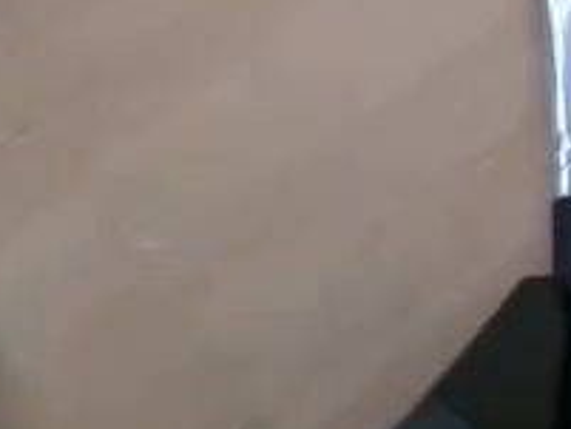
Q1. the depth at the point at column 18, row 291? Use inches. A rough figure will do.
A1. about 5 inches

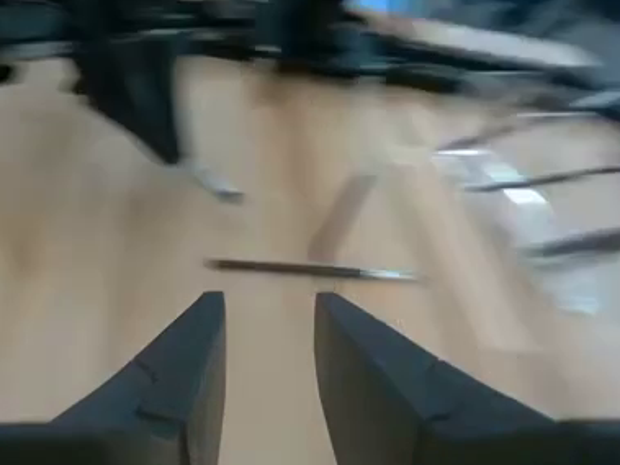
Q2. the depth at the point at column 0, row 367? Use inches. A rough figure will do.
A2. about 9 inches

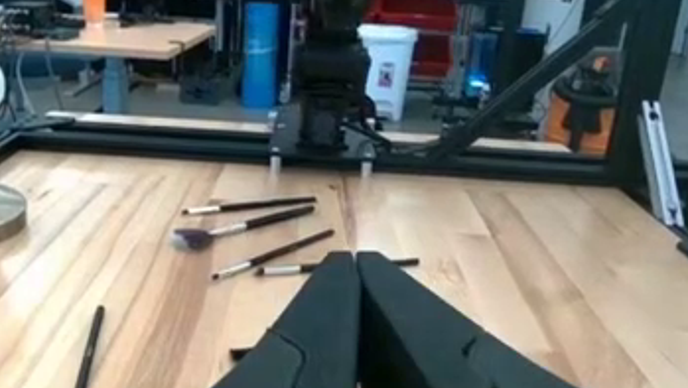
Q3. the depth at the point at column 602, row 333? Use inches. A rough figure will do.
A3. about 18 inches

